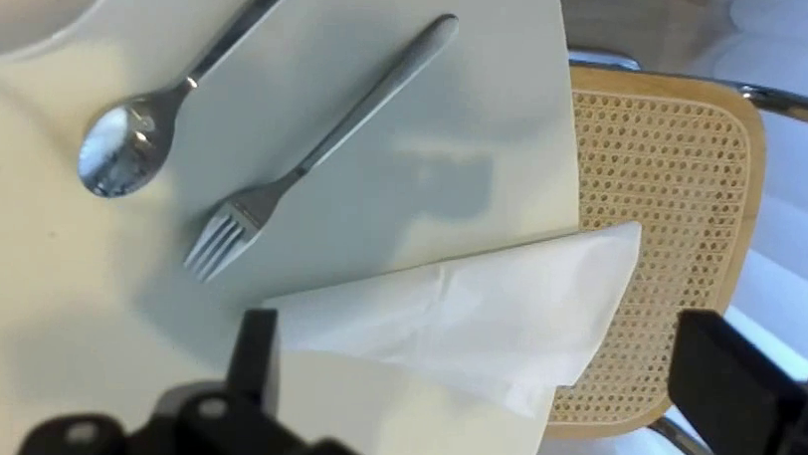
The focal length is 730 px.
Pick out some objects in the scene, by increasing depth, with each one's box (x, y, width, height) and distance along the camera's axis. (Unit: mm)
silver fork: [184, 14, 275, 268]; 396 mm
white paper napkin: [266, 222, 375, 195]; 443 mm
woven cane chair: [547, 66, 217, 371]; 770 mm

